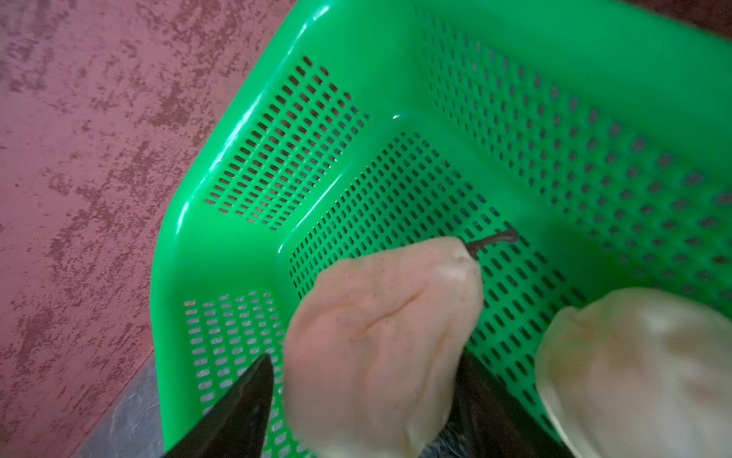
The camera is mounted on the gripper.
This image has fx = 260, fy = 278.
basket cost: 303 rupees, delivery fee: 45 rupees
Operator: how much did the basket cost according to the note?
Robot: 303 rupees
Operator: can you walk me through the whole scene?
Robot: a bright green plastic basket with lots of small holes sits on a mottled pinkish surface. inside it are two pale, cream-coloured lumpy things that look like fruit, one with a brown stem sticking out. dark, blurry gripper fingers show at the bottom edge.
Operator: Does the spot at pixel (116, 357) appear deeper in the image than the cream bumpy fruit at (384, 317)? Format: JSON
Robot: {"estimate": true}
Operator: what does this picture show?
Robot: it shows a close view into a green plastic basket holding two pale, lumpy fruit-like objects, with dark gripper fingers at the bottom.
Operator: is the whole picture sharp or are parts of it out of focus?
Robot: parts are blurry, especially near the bottom
